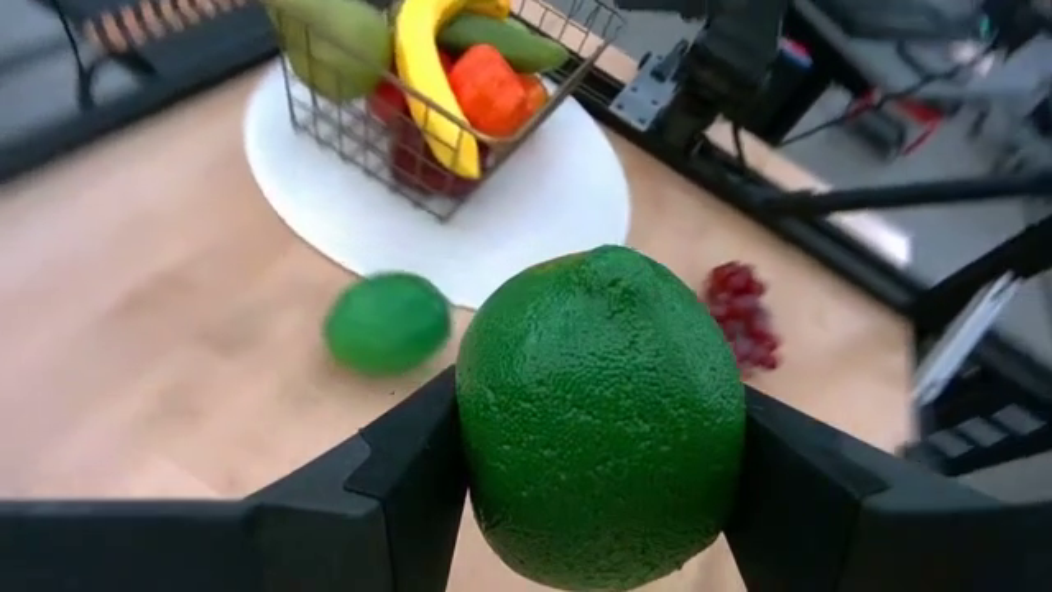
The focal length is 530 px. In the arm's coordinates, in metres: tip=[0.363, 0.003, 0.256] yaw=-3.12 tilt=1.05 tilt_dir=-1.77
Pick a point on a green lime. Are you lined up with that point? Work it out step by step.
Green lime: pixel (600, 410)
Where the gripper would land if lowered straight down: (579, 394)
Offset right in the image ≈ -0.009 m, ignoring height (the point only appears right of the landing spot because of the viewpoint)
Offset up in the image ≈ -0.017 m
Image right, in the arm's axes = (cos(yaw), sin(yaw)) = (cos(-3.12), sin(-3.12)) = (-1.000, -0.022)
Image up, in the arm's axes = (-sin(yaw), cos(yaw)) = (0.022, -1.000)
Move = offset right × image right + offset up × image up = -0.009 × (-1.000, -0.022) + (-0.017) × (0.022, -1.000) = (0.009, 0.017) m
Target = tip + move = (0.363, 0.003) + (0.009, 0.017) = (0.372, 0.020) m
Distance to move = √(0.009² + 0.017²) = 0.019 m
Lined up (within 0.02 m)? 0.019 < 0.02, so yes
